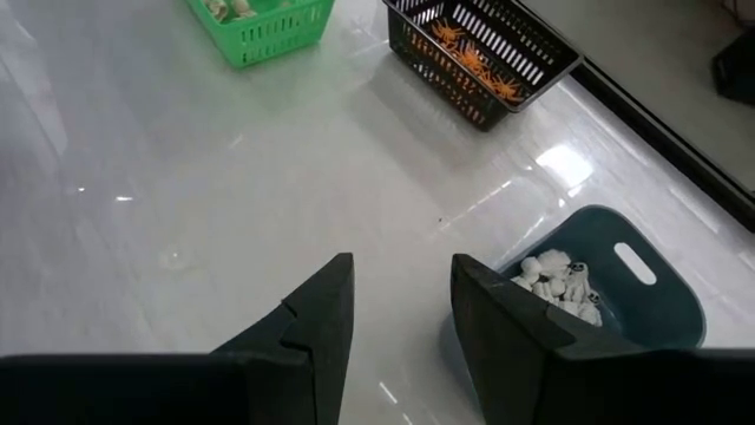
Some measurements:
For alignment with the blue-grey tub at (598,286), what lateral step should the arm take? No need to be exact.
right by 6 inches
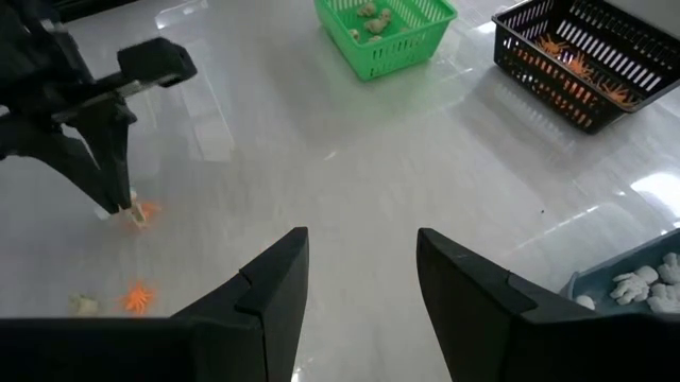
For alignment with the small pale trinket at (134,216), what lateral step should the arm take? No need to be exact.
left by 8 inches
